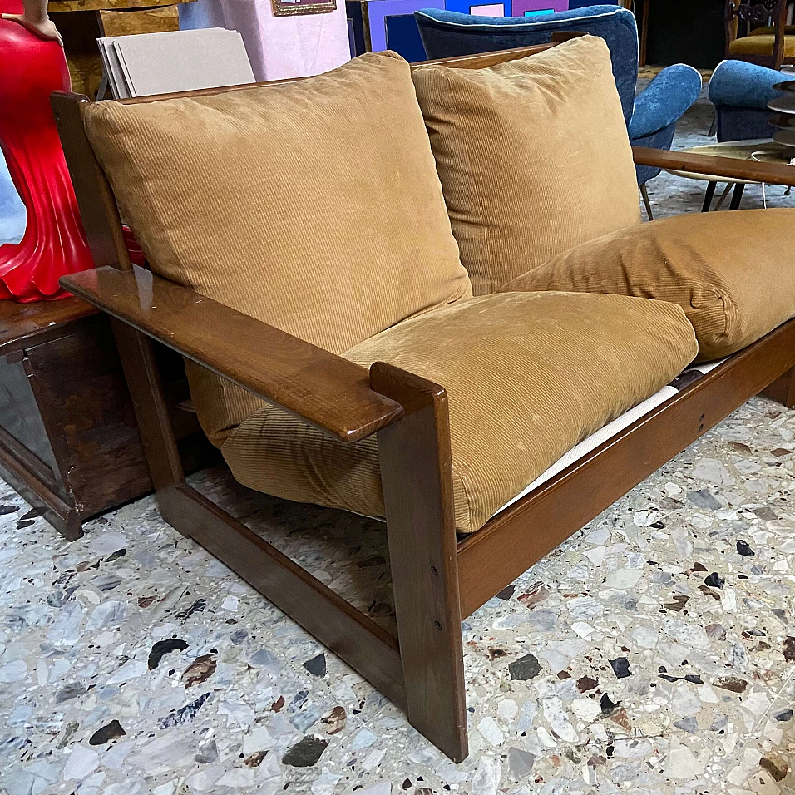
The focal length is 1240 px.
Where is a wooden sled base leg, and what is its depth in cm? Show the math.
Position in the image: (425, 555)
Edge pixels: (406, 372), (447, 756)
Size in the image = √((447 − 406)² + (756 − 372)²) = 386 px
True size ≈ 57.9 cm
Depth = focal length × true size ÷ size in the image = 1240 × 57.9 ÷ 386 = 186.0 cm
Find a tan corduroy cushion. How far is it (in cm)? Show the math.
Position in the image: (491, 396)
Edge pixels: (239, 479), (689, 326)
Size in the image = √((689 − 239)² + (479 − 326)²) = 475 px
True size ≈ 80.4 cm
Depth = focal length × true size ÷ size in the image = 1240 × 80.4 ÷ 475 = 209.9 cm
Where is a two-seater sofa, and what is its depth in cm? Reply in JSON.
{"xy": [443, 317], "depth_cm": 234.2}
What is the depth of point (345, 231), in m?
2.241
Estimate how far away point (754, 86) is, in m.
4.335
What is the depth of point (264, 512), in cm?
261.2
